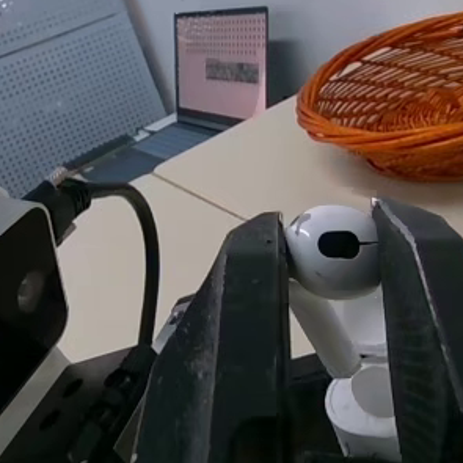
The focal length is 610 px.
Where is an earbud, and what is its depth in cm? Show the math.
Pixel: (330, 239)
Edge pixels: (328, 205), (335, 299)
Size in pixels = √((335 − 328)² + (299 − 205)²) = 94 px
Actual size ≈ 1.5 cm
Depth = focal length × actual size / size in pixels = 610 × 1.5 / 94 = 9.7 cm
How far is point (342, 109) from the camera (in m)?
0.647
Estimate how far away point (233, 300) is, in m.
0.073
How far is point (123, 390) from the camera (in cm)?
16.0
